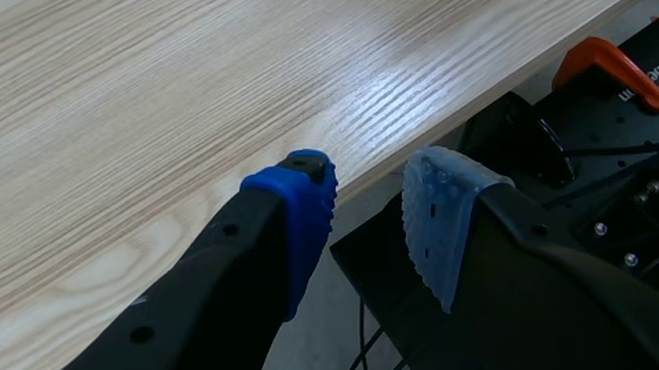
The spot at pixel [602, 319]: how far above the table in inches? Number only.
5.0

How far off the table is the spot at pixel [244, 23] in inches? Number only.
0.0

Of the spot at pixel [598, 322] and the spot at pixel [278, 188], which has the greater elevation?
spot at pixel [598, 322]

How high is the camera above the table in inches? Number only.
8.4

